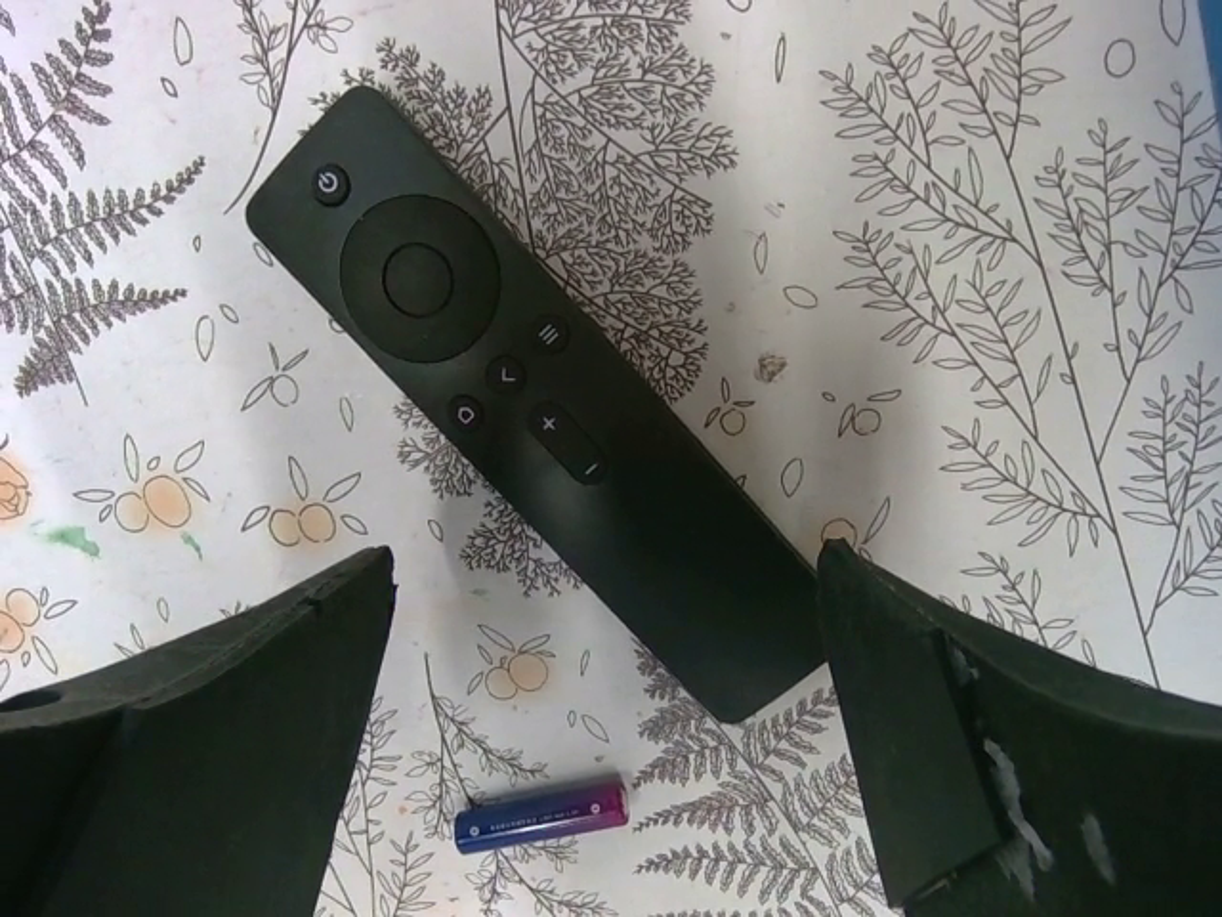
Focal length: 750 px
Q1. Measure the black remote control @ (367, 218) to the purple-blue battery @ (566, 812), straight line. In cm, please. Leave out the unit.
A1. 14.2

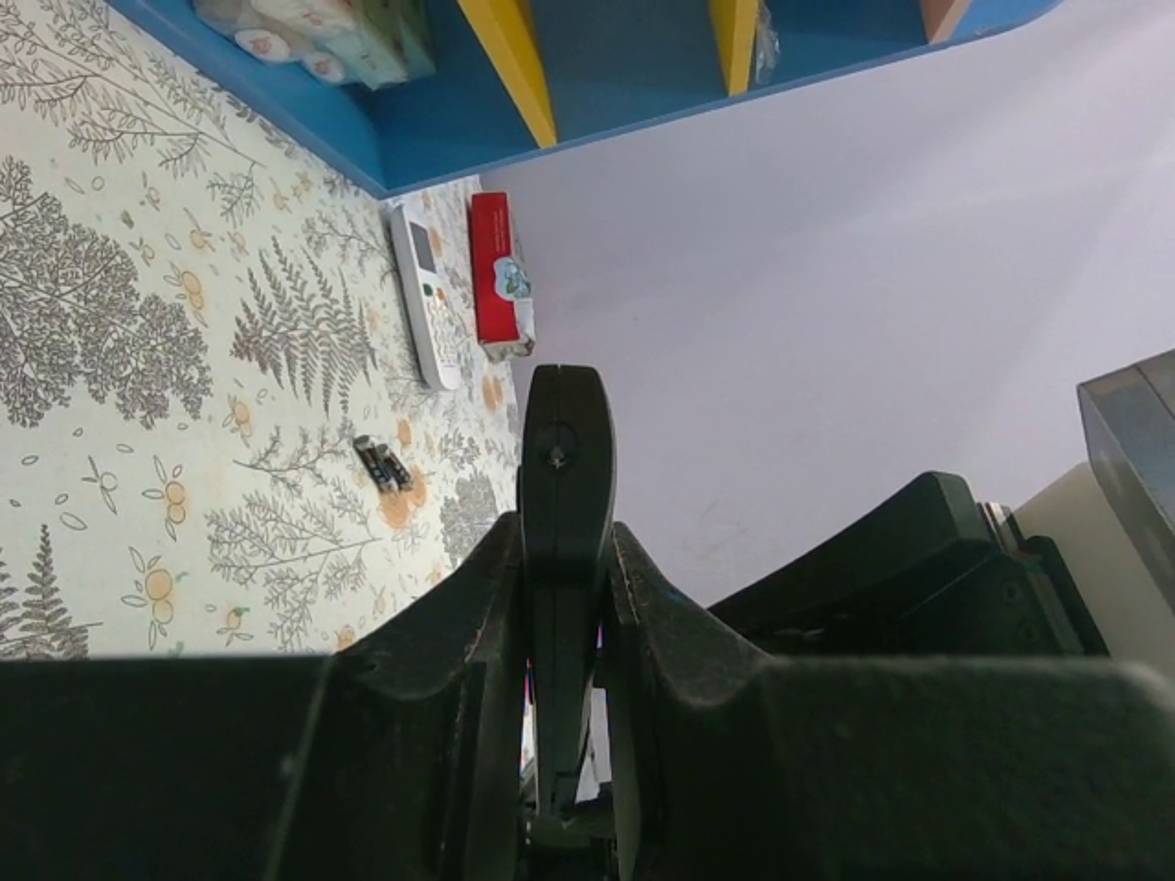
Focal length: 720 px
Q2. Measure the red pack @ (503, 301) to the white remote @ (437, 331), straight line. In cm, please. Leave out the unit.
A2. 21.4

